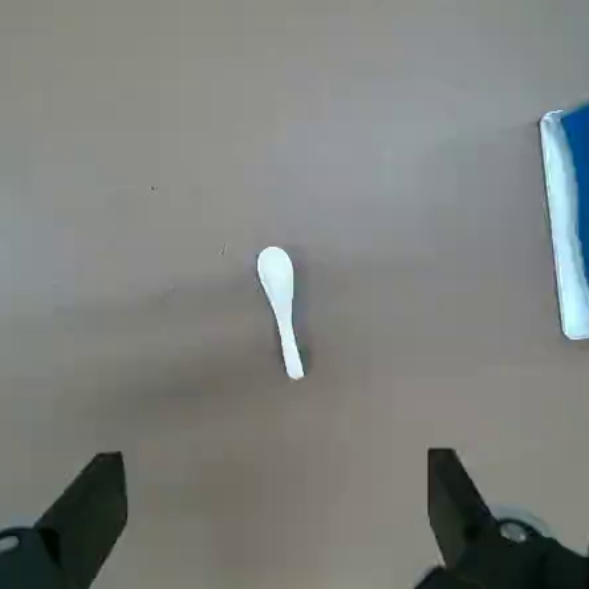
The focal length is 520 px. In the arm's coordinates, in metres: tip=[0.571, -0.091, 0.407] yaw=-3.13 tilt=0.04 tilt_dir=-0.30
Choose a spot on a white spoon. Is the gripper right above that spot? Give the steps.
White spoon: at (273, 263)
Where the gripper would land: (315, 284)
Error right in the image ≈ -0.043 m
Error up in the image ≈ 0.024 m
Image right, in the arm's axes = (cos(yaw), sin(yaw)) = (cos(-3.13), sin(-3.13)) = (-1.000, -0.012)
Image up, in the arm's axes = (-sin(yaw), cos(yaw)) = (0.012, -1.000)
Move = error right × image right + error up × image up = -0.043 × (-1.000, -0.012) + 0.024 × (0.012, -1.000) = (0.043, -0.023) m
Target = tip + move = (0.571, -0.091) + (0.043, -0.023) = (0.614, -0.114) m
Distance to move = √(0.043² + (-0.023)²) = 0.049 m
Lined up (within 0.02 m)? 0.049 ≥ 0.02, so no
